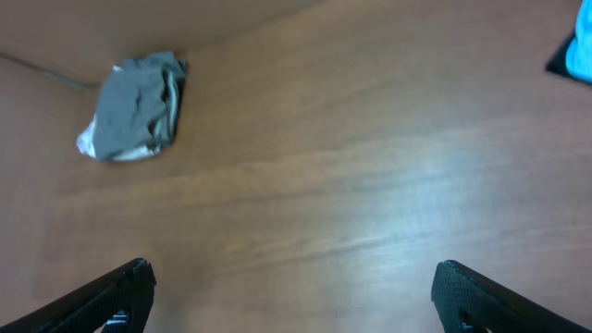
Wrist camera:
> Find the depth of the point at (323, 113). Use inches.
23.6 inches
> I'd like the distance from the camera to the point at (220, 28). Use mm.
760 millimetres
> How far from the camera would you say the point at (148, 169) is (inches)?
30.4 inches
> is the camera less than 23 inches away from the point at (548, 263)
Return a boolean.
true
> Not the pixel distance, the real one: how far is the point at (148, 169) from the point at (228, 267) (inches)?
14.3 inches
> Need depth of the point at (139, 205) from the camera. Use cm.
74.6 centimetres
